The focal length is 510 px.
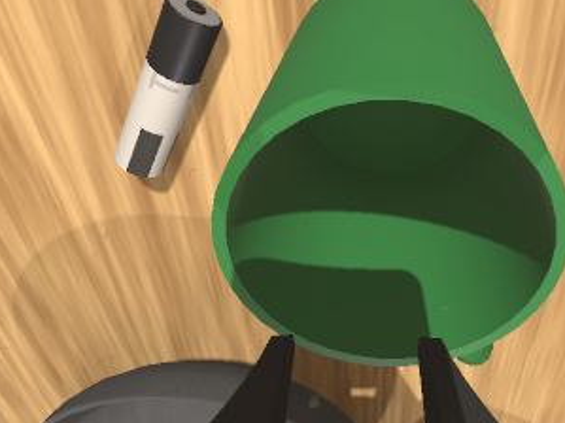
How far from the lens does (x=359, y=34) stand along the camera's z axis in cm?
10.9

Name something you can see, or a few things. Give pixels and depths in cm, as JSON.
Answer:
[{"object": "mug", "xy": [392, 182], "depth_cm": 19.1}, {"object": "battery", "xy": [167, 84], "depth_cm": 17.9}]

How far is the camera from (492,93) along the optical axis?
0.09 meters

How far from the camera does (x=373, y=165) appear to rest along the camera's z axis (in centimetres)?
19.7

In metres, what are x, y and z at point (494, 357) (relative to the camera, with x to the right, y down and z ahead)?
(0.111, 0.077, 0.253)

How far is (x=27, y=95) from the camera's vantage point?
214 millimetres

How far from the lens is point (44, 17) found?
0.637 feet

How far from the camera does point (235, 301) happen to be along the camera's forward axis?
0.26m

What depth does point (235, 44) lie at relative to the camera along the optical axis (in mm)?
186

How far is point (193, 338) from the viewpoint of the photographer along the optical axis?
283mm
